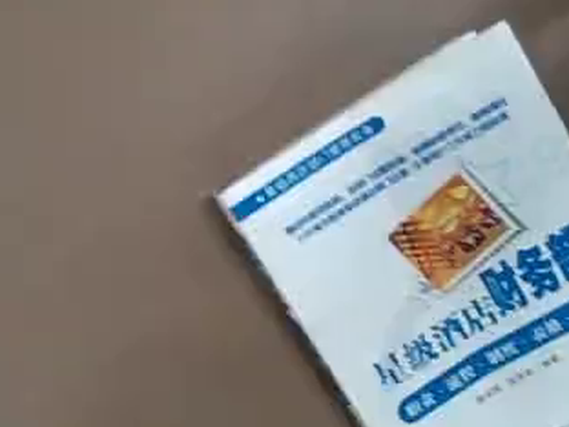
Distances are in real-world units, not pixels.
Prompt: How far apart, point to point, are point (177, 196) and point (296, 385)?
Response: 4.8 inches

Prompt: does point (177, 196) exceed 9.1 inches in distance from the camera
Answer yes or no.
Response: Yes

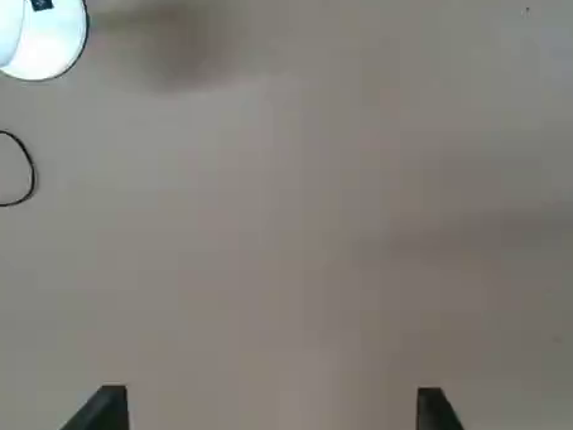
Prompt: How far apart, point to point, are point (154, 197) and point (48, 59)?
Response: 7.8 inches

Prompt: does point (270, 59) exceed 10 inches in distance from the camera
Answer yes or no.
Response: Yes

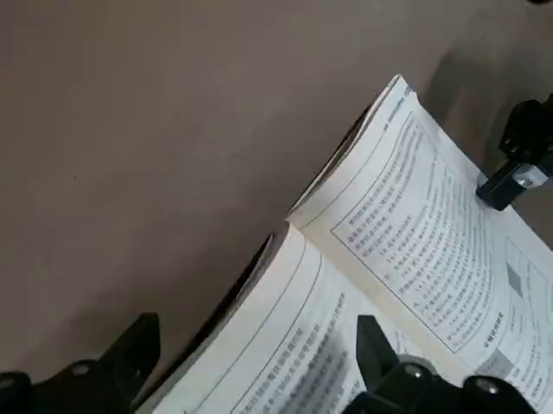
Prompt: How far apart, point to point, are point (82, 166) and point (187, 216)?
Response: 2.2 inches

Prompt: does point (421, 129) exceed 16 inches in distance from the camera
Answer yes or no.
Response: No

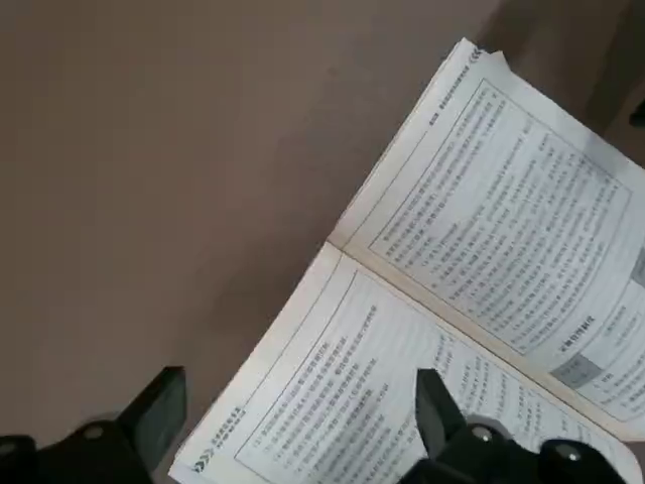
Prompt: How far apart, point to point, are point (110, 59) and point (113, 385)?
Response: 7.7 inches

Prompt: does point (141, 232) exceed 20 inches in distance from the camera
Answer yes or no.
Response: No

